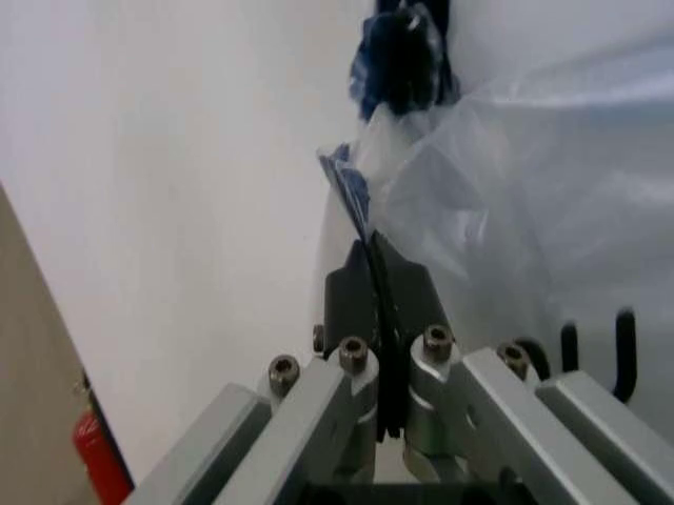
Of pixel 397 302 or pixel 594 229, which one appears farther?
pixel 594 229

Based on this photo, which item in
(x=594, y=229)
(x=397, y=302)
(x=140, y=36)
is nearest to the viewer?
(x=397, y=302)

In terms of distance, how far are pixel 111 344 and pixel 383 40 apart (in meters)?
0.609

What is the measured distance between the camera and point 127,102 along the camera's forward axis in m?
0.369

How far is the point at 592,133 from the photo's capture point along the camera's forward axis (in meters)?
0.171

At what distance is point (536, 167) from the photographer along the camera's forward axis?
0.175 m

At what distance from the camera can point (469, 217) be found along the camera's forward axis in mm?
191

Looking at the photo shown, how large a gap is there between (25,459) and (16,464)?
0.104 feet

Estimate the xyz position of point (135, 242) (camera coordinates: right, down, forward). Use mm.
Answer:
(-257, -14, 445)

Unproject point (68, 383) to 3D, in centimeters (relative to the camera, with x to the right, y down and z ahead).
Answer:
(-129.3, 46.7, 166.7)

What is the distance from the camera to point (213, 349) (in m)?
0.415

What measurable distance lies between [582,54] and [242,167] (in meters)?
0.249

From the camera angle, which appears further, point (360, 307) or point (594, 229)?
point (594, 229)

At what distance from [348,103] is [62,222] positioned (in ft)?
1.793

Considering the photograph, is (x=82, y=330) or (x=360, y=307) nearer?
(x=360, y=307)

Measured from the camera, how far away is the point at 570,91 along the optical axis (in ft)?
0.563

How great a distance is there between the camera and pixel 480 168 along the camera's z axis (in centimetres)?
18.3

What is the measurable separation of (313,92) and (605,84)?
0.172 metres

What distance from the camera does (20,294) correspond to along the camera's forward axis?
1620mm

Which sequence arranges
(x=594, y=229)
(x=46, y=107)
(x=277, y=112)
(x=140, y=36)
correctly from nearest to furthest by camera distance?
(x=594, y=229) < (x=277, y=112) < (x=140, y=36) < (x=46, y=107)

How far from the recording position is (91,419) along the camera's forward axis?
754mm

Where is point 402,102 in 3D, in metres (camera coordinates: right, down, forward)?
(0.037, -0.060, 0.178)

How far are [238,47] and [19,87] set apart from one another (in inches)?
17.43
